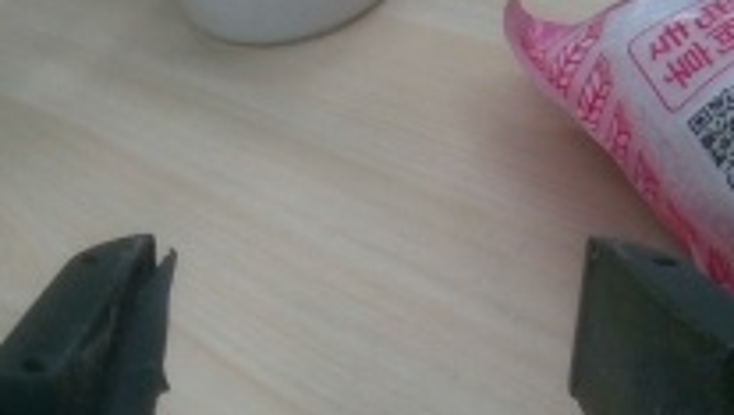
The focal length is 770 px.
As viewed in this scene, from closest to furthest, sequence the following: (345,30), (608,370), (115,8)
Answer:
(608,370) < (345,30) < (115,8)

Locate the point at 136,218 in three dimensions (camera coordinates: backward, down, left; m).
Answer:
(-0.201, 0.003, 0.062)

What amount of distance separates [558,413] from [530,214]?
0.049 m

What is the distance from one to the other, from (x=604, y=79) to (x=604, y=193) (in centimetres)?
2.8

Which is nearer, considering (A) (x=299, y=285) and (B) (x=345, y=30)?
(A) (x=299, y=285)

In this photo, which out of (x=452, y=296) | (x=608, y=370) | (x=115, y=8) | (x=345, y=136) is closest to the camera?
(x=608, y=370)

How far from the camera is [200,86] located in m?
0.234

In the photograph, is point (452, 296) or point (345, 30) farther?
point (345, 30)

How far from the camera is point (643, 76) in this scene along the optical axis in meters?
0.155

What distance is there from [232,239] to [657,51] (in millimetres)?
103

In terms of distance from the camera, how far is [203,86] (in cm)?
23.4

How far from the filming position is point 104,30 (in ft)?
0.871

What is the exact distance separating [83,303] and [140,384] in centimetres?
1.1

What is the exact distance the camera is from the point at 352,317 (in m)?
0.170

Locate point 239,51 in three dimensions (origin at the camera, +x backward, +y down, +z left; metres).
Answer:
(-0.242, -0.049, 0.041)

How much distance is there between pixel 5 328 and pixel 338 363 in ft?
0.286

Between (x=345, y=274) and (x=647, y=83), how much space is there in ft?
0.243

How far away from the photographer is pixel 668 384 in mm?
84

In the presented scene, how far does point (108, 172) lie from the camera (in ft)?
0.707

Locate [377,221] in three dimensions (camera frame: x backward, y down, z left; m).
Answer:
(-0.186, 0.004, -0.002)

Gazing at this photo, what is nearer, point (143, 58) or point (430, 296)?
point (430, 296)

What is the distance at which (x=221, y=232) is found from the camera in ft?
0.633

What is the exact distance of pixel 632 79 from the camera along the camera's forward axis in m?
0.157
